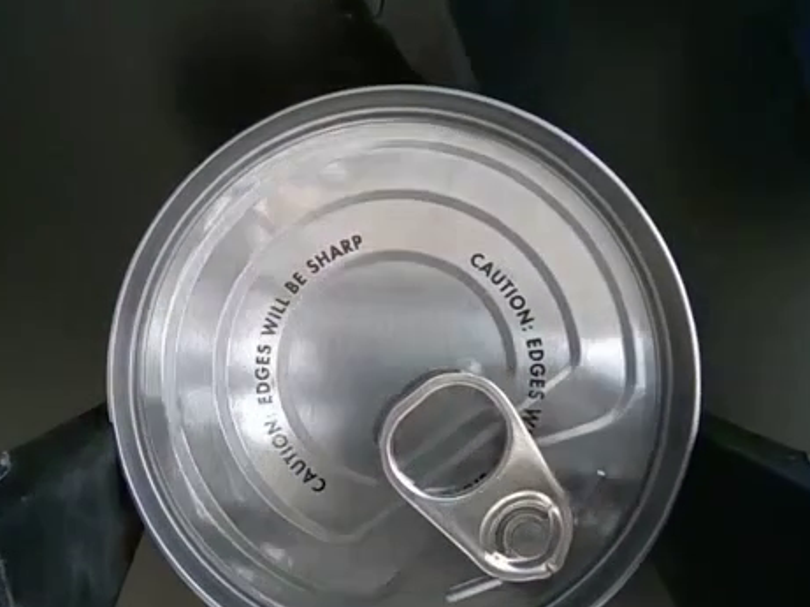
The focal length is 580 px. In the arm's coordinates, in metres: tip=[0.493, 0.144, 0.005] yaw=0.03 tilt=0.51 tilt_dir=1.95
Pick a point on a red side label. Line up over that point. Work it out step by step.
Red side label: pixel (311, 299)
Where the gripper would land: (402, 414)
Gap right in the image ≈ -0.010 m
Gap up in the image ≈ 0.017 m
Image right, in the arm's axes = (cos(yaw), sin(yaw)) = (cos(0.03), sin(0.03)) = (1.000, 0.030)
Image up, in the arm's axes = (-sin(yaw), cos(yaw)) = (-0.030, 1.000)
Move = gap right × image right + gap up × image up = -0.010 × (1.000, 0.030) + 0.017 × (-0.030, 1.000) = (-0.011, 0.017) m
Goal = tip + move = (0.493, 0.144) + (-0.011, 0.017) = (0.482, 0.161) m
Distance to move = √((-0.011)² + 0.017²) = 0.02025 m
Lined up before the move (within 0.02 m)? 0.02025 ≥ 0.02, so no
